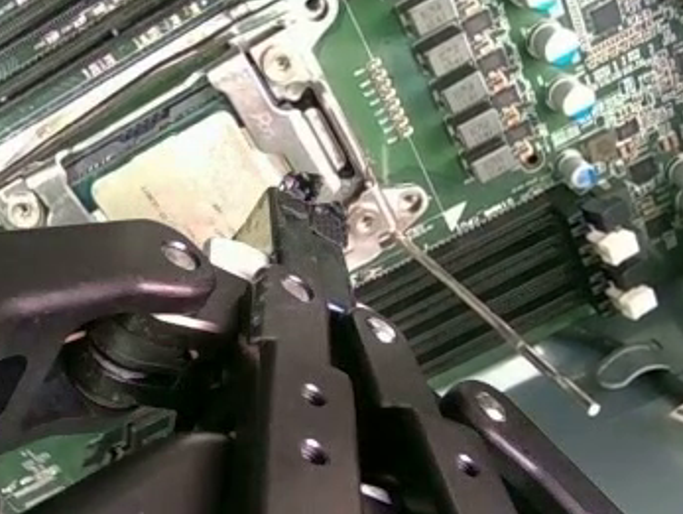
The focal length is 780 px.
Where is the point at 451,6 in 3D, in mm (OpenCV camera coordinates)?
(23, -54, 175)

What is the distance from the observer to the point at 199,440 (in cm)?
8.7

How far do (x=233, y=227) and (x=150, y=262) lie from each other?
83 mm

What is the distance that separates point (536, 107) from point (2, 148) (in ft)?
0.423

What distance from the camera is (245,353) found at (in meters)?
0.105

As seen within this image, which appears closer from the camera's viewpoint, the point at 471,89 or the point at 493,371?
the point at 471,89

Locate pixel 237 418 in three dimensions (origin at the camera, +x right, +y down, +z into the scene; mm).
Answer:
(-13, 20, 94)

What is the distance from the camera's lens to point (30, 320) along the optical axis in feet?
0.284

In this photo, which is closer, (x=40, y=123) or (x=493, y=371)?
(x=40, y=123)

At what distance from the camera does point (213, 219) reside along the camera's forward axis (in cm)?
18.7

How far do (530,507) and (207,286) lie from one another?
0.177 ft

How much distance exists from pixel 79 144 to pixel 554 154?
0.118 metres

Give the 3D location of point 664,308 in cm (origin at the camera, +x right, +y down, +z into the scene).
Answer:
(9.0, 1.5, 23.3)

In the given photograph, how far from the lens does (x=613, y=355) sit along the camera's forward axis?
224 mm

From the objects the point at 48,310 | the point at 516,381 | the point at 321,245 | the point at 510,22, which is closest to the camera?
the point at 48,310

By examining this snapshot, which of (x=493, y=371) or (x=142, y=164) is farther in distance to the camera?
(x=493, y=371)

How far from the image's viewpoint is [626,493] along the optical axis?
19.4 cm

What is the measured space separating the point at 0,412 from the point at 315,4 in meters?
0.118

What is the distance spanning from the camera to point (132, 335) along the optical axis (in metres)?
0.107

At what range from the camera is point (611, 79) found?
200mm

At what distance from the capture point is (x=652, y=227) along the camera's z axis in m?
0.225

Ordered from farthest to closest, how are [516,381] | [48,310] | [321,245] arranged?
[516,381]
[321,245]
[48,310]

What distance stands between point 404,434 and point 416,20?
0.345 ft
